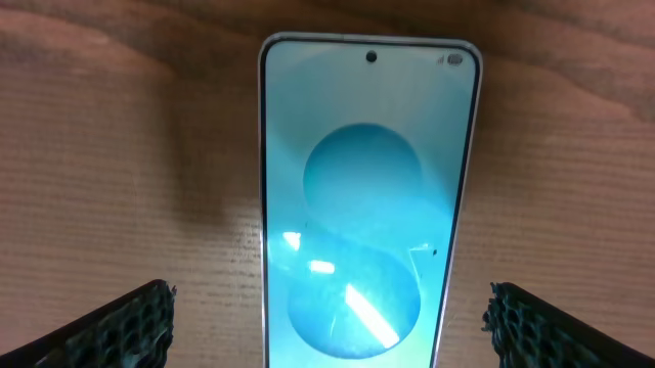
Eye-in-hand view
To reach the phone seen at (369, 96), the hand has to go right.
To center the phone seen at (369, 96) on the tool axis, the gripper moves 0.013 m to the right and 0.051 m up.
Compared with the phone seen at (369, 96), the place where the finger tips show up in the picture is lower.
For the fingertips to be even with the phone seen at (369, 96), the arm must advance 0.035 m.
